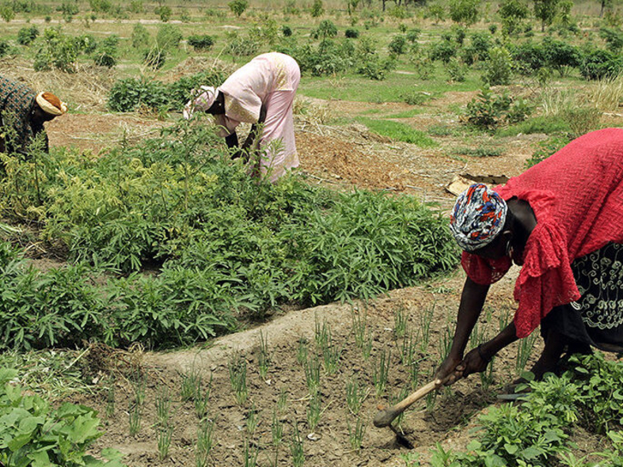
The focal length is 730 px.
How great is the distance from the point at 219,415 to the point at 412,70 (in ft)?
58.4

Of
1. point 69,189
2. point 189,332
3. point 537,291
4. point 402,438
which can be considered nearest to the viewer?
point 537,291

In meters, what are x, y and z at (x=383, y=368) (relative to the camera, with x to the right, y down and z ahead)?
(0.38, 0.71, 3.84)

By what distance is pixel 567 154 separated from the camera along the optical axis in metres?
3.07

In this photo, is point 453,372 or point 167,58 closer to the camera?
point 453,372

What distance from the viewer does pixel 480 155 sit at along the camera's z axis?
9230 millimetres

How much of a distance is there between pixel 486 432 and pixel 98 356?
1913 mm

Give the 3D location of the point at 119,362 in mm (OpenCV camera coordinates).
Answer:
(-980, 655, 3674)

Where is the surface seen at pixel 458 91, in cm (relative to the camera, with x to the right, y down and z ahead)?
(312, -302, 1568)

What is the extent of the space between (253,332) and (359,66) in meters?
15.2

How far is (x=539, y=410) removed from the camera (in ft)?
9.78

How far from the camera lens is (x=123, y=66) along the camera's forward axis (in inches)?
702

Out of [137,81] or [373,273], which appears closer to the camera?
[373,273]

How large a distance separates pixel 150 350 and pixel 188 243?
89cm

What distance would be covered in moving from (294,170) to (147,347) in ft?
7.84

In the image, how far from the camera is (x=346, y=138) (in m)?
9.20

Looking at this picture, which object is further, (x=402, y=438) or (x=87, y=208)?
(x=87, y=208)

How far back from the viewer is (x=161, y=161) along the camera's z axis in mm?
5576

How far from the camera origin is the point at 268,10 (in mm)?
45580

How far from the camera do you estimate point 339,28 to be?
110ft

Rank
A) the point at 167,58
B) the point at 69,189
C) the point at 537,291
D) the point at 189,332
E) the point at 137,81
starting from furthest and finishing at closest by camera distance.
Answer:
the point at 167,58 → the point at 137,81 → the point at 69,189 → the point at 189,332 → the point at 537,291

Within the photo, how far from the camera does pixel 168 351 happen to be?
12.7 ft

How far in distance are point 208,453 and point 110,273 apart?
5.89 ft
